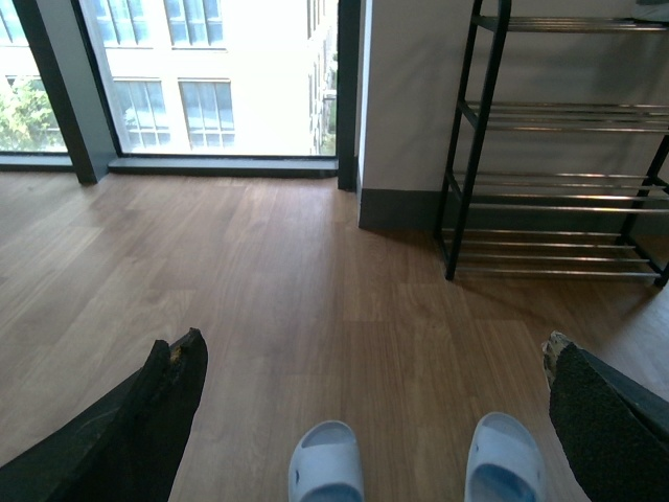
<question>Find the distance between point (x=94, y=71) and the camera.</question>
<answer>139.1 centimetres from the camera.</answer>
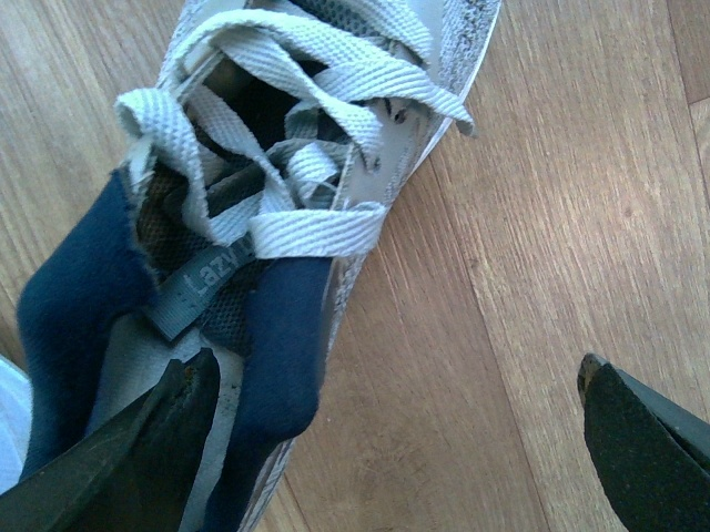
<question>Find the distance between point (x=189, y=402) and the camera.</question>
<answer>8.4 centimetres from the camera.</answer>
